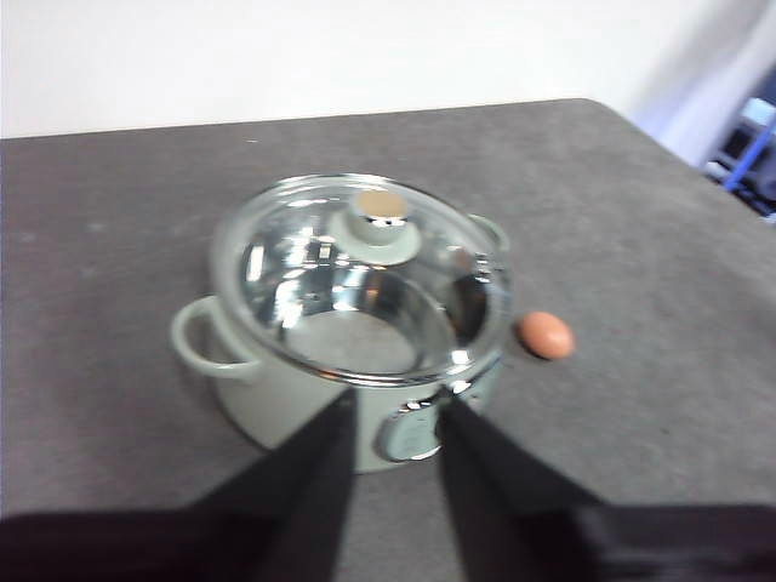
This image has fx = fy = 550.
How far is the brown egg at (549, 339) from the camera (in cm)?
56.0
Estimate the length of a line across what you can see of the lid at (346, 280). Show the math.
Physical span ≈ 24.0 cm
Endpoints: (214, 280), (508, 280)
Span in pixels = 508 − 214 = 294 px
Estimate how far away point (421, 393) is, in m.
0.367
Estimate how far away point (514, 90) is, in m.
1.030
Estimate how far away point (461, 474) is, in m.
0.102
